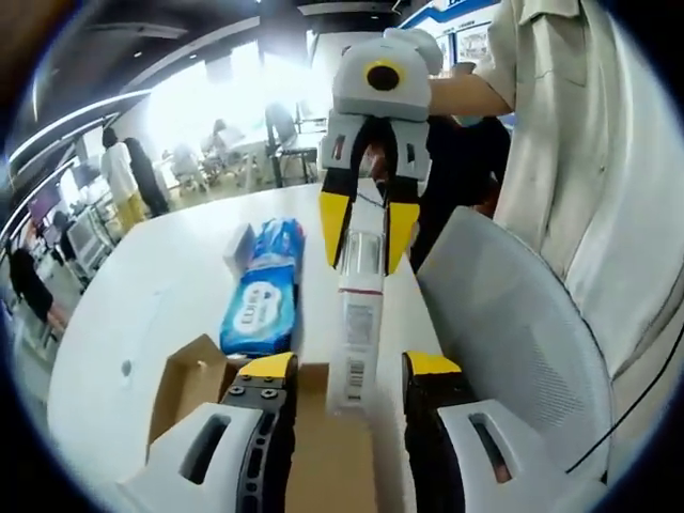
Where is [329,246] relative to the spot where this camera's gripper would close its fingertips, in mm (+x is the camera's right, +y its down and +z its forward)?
(-10, -56, 19)

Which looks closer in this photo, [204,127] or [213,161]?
[213,161]

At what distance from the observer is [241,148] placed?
1.886 metres

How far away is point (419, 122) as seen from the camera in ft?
0.519

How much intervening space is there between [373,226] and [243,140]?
7.508ft

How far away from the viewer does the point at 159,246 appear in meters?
0.559

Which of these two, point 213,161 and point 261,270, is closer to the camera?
point 261,270

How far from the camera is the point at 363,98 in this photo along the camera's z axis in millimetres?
138

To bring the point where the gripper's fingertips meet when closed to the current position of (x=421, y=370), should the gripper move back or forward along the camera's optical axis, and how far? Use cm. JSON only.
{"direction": "back", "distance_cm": 3.8}

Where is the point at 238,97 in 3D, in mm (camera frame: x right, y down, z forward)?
(-2200, -3098, 3260)

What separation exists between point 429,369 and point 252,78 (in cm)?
494.8

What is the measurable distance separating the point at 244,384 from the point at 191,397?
0.962ft

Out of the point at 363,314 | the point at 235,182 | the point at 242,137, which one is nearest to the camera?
the point at 363,314

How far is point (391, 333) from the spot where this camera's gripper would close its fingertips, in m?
0.219

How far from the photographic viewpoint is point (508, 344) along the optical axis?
22.5cm

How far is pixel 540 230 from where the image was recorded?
20.8cm

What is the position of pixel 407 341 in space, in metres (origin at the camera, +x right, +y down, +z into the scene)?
(0.085, 0.128, 0.309)

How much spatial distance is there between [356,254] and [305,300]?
26.9 centimetres

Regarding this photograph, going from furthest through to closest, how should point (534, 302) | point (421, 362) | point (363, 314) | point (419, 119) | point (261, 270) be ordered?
point (261, 270) > point (534, 302) > point (419, 119) > point (363, 314) > point (421, 362)

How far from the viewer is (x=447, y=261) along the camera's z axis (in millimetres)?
351

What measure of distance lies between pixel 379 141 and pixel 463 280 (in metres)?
0.247

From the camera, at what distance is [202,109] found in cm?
319.5

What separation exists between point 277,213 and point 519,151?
1.996 ft

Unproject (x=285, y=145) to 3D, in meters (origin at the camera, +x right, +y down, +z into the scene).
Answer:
(-0.269, -0.456, 0.843)

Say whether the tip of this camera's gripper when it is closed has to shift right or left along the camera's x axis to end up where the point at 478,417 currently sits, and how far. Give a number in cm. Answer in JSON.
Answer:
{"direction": "right", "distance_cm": 4.5}

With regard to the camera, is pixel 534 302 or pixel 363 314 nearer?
pixel 363 314

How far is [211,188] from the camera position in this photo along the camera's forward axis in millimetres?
3161
